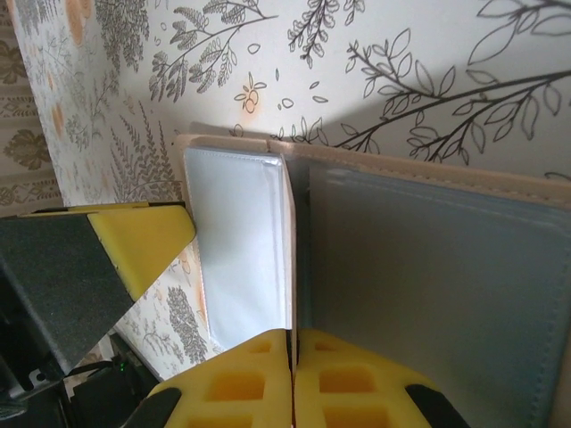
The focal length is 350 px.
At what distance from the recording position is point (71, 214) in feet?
0.41

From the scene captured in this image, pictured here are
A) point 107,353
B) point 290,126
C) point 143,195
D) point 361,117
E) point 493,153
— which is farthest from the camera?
point 107,353

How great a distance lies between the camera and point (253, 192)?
0.12m

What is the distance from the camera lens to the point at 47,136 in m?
0.52

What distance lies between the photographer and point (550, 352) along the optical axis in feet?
0.22

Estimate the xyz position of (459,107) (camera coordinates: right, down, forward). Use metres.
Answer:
(0.035, -0.022, 0.071)

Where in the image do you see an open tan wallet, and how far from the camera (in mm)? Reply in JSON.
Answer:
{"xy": [446, 285], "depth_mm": 79}

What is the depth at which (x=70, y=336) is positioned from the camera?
12.3 centimetres

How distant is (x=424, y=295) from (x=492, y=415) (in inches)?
1.20

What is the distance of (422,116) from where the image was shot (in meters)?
0.08

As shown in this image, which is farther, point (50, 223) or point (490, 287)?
point (50, 223)

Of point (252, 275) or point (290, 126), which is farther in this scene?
point (252, 275)

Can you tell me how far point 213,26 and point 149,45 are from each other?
0.212 ft

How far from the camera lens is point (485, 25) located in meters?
0.06

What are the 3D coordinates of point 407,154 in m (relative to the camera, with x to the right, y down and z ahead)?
(0.028, -0.014, 0.082)

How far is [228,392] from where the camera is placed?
0.231 feet

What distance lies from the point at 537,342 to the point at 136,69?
8.47 inches

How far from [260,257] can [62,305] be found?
71mm
